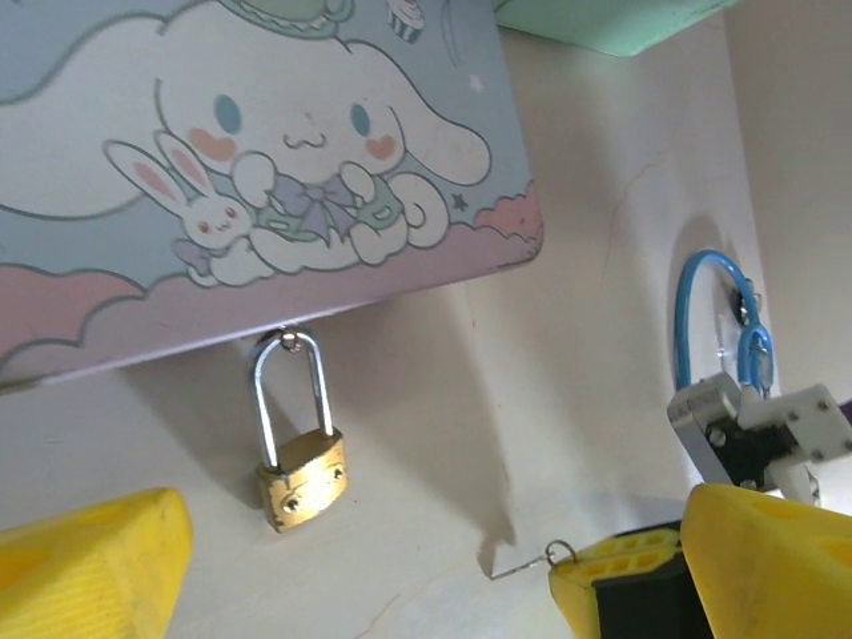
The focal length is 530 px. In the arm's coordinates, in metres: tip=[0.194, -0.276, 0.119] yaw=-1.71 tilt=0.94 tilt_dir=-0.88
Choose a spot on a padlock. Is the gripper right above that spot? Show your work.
Padlock: at (302, 473)
Going straight down, the gripper lands at: (217, 473)
Offset right in the image ~ 0.019 m
Offset up in the image ~ 0.001 m
Image right, in the arm's axes = (cos(yaw), sin(yaw)) = (cos(-1.71), sin(-1.71)) = (-0.139, -0.990)
Image up, in the arm's axes = (-sin(yaw), cos(yaw)) = (0.990, -0.139)
Move = offset right * image right + offset up * image up = 0.019 * (-0.139, -0.990) + 0.001 * (0.990, -0.139) = (-0.002, -0.019) m
Goal = tip + move = (0.194, -0.276) + (-0.002, -0.019) = (0.192, -0.295) m
Length of the move = sqrt((-0.002)**2 + (-0.019)**2) = 0.019 m
Lined up (within 0.02 m)? 0.019 < 0.02, so yes
